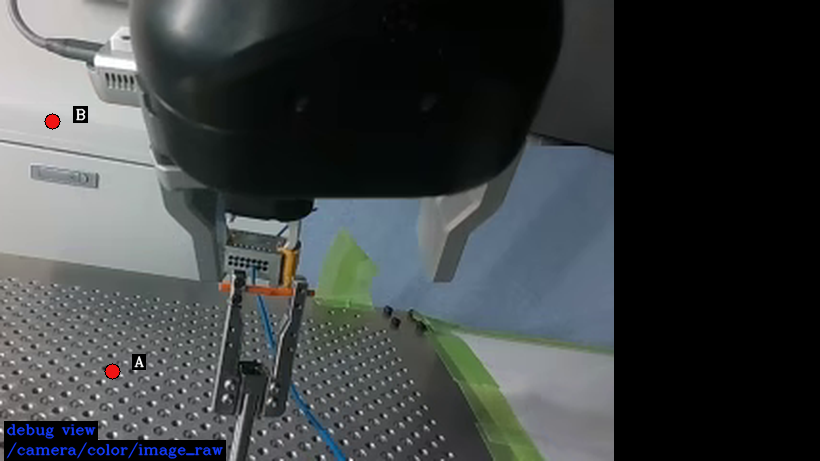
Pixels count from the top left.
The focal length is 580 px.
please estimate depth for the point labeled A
approximately 44.2cm

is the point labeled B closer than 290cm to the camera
yes

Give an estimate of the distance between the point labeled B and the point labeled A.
approximately 85.8cm

